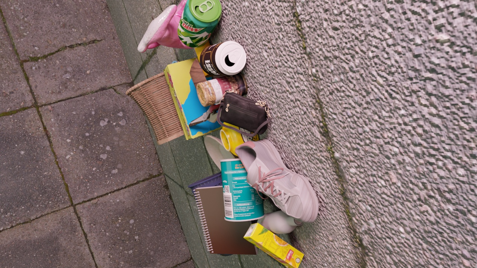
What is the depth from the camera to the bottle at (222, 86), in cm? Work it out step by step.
Edges: (218, 77), (219, 104)
Actual size parallel to the image plane ≈ 7.0 cm
Size in pixels = sqrt((219 - 218)^2 + (104 - 77)^2) = 27 px
Focal length ≈ 340 px
Depth = focal length * actual size / size in pixels = 340 * 7.0 / 27 = 88.1 cm
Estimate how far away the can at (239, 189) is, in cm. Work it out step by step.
Edges: (237, 158), (243, 221)
Actual size parallel to the image plane ≈ 15.4 cm
Size in pixels = sqrt((243 - 237)^2 + (221 - 158)^2) = 63 px
Depth = focal length * actual size / size in pixels = 340 * 15.4 / 63 = 83.1 cm
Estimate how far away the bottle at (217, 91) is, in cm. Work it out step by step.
Edges: (197, 96), (246, 83)
Actual size parallel to the image plane ≈ 11.6 cm
Size in pixels = sqrt((246 - 197)^2 + (96 - 83)^2) = 51 px
Depth = focal length * actual size / size in pixels = 340 * 11.6 / 51 = 77.3 cm
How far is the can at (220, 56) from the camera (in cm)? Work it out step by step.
Edges: (199, 58), (246, 58)
Actual size parallel to the image plane ≈ 10.7 cm
Size in pixels = 246 - 199 = 47 px
Depth = focal length * actual size / size in pixels = 340 * 10.7 / 47 = 77.4 cm
